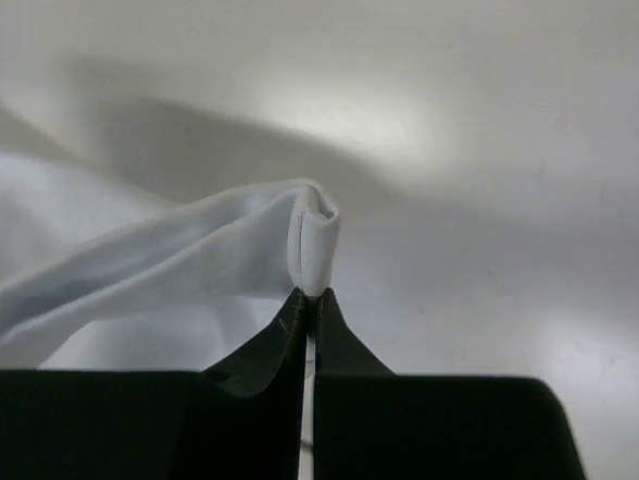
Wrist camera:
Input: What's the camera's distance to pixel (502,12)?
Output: 30 centimetres
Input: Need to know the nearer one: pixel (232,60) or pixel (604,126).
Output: pixel (604,126)
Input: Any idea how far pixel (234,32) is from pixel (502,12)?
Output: 23 centimetres
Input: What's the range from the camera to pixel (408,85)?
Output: 34 centimetres
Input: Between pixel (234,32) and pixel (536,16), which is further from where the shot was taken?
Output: pixel (234,32)
